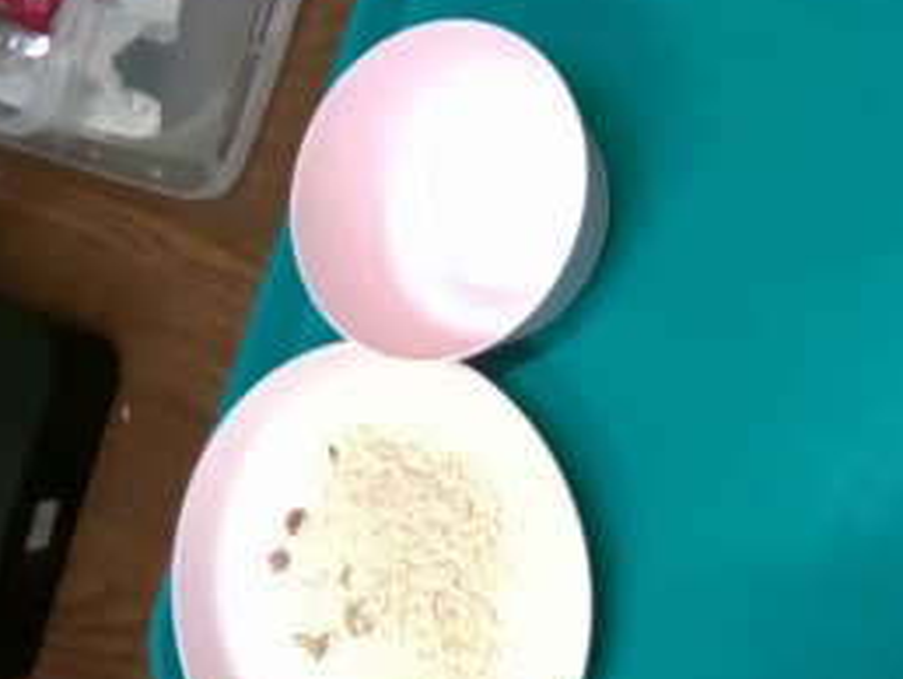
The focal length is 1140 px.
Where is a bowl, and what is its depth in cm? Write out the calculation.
Pixel: (453, 194)
Edges: (387, 40), (495, 343)
Span in the image = √((495 - 387)² + (343 - 40)²) = 322 px
Real span ≈ 11.3 cm
Distance from the camera = focal length × real span / span in the image = 1140 × 11.3 / 322 = 40.0 cm
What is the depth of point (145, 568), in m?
0.493
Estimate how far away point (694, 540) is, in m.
0.387
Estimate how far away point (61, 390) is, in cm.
48.2
